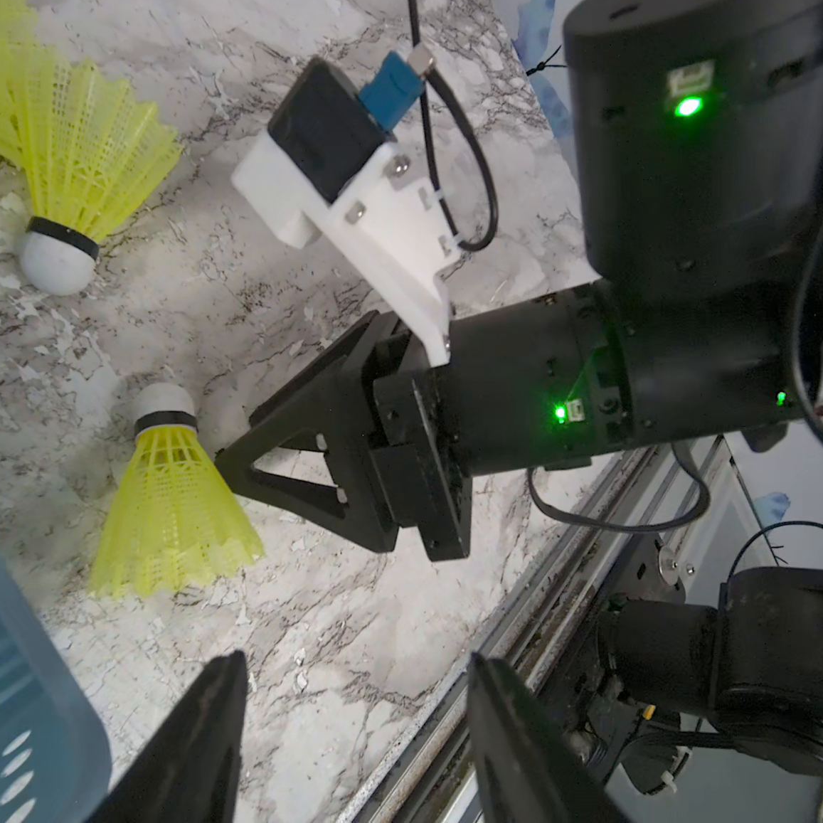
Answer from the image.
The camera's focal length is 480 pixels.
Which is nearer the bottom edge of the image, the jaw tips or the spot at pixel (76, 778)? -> the spot at pixel (76, 778)
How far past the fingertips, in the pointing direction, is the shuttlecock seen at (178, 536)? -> 0.074 meters
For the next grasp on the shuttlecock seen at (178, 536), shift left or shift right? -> left
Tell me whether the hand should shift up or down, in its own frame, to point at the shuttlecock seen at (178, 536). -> down
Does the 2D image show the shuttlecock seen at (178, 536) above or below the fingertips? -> above
